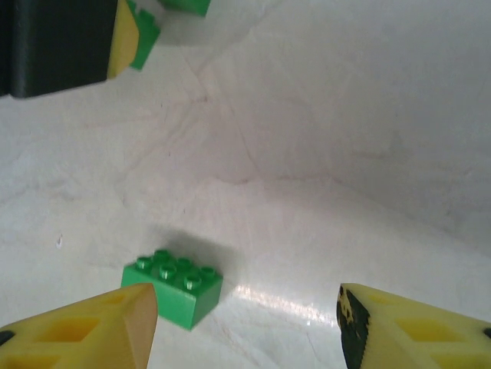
Along the gripper's pointing direction, how far is the fingertip plane from the flat green brick at [173, 288]? [centimeters] Tell me briefly. 4.8 centimetres.
Estimate how far the flat green brick at [173, 288] sits to the left or right of the gripper tips. [centimeters] Tell me briefly. Roughly 3.7 centimetres to the left for the flat green brick at [173, 288].
